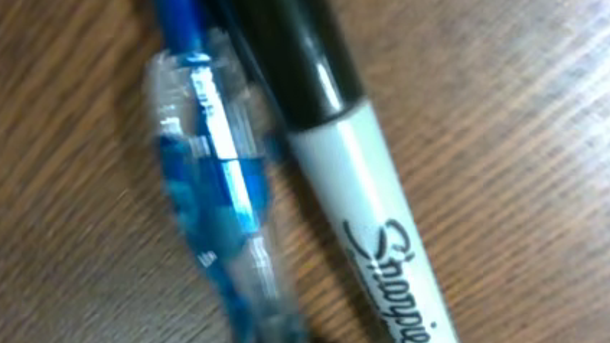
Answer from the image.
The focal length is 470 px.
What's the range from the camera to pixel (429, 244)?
about 8.1 cm
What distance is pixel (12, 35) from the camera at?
about 6.7 cm
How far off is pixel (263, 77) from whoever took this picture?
about 6.2 cm
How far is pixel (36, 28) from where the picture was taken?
about 6.7 cm
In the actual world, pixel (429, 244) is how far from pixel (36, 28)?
about 7.0 cm
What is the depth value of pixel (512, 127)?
about 7.4 cm
